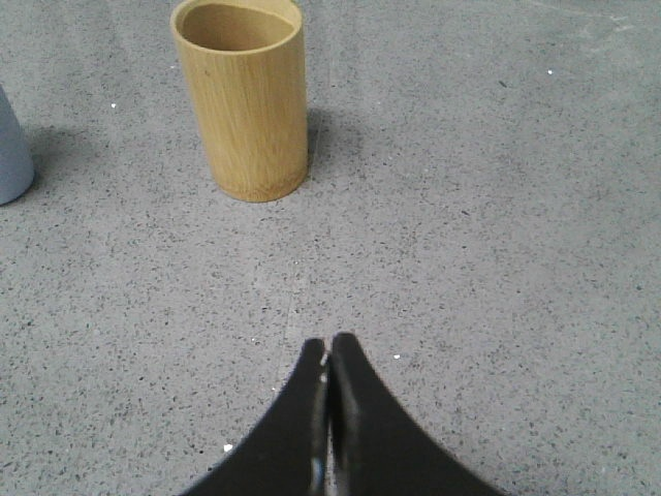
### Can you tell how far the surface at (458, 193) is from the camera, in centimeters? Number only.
40.3

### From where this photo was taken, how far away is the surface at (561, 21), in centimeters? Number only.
56.3

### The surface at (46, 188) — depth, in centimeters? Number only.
40.1

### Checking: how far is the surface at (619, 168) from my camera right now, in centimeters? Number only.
42.2

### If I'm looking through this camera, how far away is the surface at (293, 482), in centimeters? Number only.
6.3

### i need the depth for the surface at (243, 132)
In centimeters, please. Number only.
33.6

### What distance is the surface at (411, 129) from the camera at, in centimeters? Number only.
45.0

